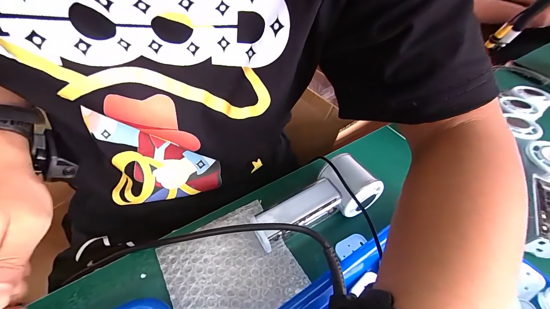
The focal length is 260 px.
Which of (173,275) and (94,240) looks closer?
(173,275)

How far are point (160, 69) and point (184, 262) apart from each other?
7.46 inches

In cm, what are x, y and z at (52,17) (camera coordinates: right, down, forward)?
(-15.9, -9.8, 18.2)

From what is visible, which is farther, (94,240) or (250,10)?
(94,240)

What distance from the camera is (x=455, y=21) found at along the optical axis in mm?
170

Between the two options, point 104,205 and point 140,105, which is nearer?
point 140,105

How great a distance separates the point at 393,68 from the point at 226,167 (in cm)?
21.5

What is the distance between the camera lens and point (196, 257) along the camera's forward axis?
267 mm

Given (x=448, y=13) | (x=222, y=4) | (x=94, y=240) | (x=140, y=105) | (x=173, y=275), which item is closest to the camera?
(x=448, y=13)

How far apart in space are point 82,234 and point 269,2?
34.6cm

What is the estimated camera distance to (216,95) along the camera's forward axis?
24.2 centimetres

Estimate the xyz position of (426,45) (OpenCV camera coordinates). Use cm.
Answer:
(10.4, -7.5, 17.6)

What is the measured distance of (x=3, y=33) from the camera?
17.4 cm

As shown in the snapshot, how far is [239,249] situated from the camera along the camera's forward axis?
0.919 ft

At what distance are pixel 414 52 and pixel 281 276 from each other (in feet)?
0.763

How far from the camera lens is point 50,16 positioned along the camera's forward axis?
182 mm

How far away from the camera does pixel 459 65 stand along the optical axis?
17.6 cm

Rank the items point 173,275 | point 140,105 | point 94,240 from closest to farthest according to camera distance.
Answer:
point 140,105 < point 173,275 < point 94,240

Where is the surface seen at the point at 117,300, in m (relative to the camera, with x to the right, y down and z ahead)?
(-0.149, 0.139, 0.243)

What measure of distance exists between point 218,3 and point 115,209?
0.936 ft

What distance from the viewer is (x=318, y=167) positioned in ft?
1.192

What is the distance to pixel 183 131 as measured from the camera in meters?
0.253

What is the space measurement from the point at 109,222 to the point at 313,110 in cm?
39.9
